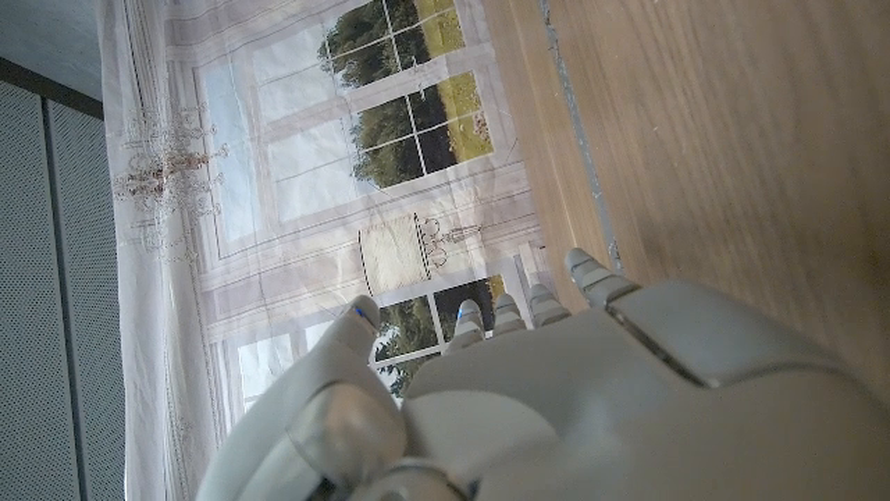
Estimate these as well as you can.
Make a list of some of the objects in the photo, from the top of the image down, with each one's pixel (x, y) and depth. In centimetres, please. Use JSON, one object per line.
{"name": "printed fabric curtain", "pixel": [274, 164], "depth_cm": 60.0}
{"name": "grey perforated panel", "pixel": [81, 169], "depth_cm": 118.3}

